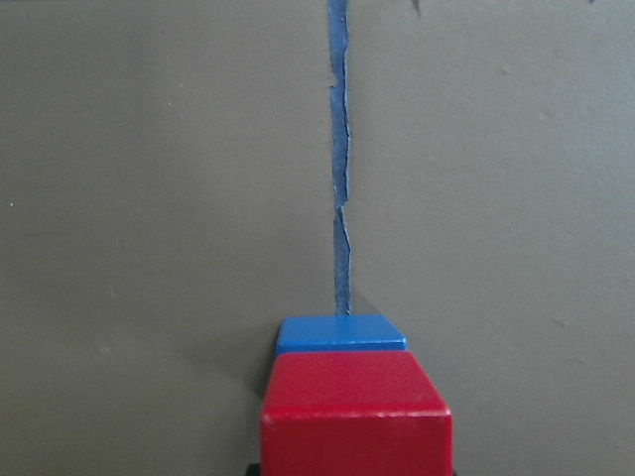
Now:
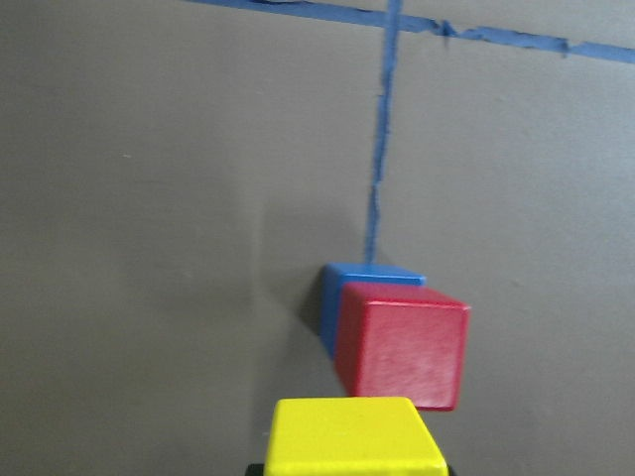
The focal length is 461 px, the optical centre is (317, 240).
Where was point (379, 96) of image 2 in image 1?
[331, 88]
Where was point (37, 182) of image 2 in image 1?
out of view
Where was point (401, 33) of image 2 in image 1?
[351, 0]
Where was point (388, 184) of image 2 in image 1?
[358, 205]
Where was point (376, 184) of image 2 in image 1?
[342, 206]
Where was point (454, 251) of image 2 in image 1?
[463, 285]
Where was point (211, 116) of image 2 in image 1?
[115, 143]
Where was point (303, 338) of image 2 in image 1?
hidden
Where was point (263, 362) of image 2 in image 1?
[213, 457]
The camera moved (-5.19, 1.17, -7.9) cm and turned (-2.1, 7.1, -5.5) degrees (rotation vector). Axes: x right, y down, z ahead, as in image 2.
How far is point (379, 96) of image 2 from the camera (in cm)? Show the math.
Match in image 1: (331, 88)
Lens distortion: small
Without the rotation = (331, 88) rotated by (2.1, -7.1, 5.5) degrees = (289, 68)
Shift in x = 289 - 379 = -90 px
Pixels from centre = 289 - 317 = -28 px
Depth = (focal length · move right - pixels from centre · move ahead) / shift = (461 · (-5.19) - (-28) · (-7.9)) / (-90) = (-2392.59 - 221.2) / (-90) = -2613.79 / (-90) = 29.0 cm
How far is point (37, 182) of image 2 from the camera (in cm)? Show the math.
Match in image 1: out of view, so can't triangulate
Estimated depth ≈ 26.9 cm
